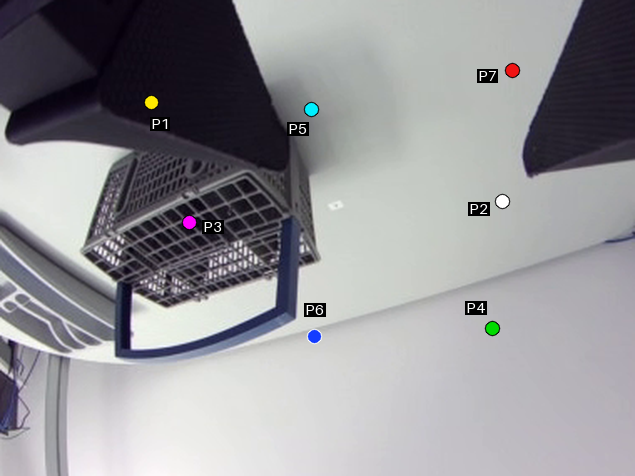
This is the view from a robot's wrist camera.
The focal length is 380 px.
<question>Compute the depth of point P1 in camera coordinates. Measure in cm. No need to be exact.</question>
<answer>Roughly 6 cm.</answer>
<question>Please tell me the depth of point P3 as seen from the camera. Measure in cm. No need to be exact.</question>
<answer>Close to 32 cm.</answer>
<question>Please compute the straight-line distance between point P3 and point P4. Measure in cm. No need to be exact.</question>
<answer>The distance is about 62 cm.</answer>
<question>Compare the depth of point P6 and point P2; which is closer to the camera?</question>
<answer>That's point P2.</answer>
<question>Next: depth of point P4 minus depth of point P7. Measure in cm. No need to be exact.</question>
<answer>36 cm farther.</answer>
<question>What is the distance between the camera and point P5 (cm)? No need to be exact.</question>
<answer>Depth: 38 cm.</answer>
